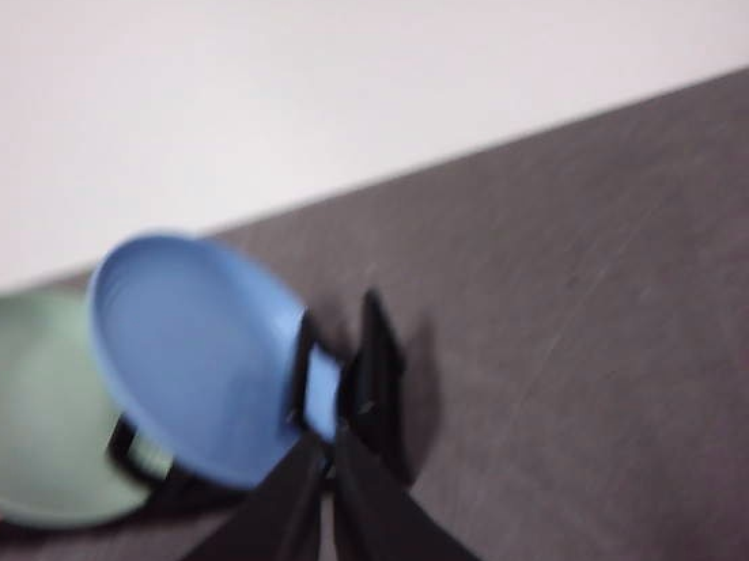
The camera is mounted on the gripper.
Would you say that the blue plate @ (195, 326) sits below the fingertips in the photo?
No.
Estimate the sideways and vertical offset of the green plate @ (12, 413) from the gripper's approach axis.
Move 22.4 cm to the left and 16.1 cm down.
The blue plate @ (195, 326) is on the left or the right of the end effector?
I'm going with left.
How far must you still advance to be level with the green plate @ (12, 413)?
Roughly 28.0 cm ahead of the tips.
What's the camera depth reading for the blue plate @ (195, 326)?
Somewhere near 41.8 cm.
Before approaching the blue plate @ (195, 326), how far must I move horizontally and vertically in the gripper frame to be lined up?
To line the gripper up with the blue plate @ (195, 326) in its own frame, it should move 8.9 cm to the left and 9.4 cm down.
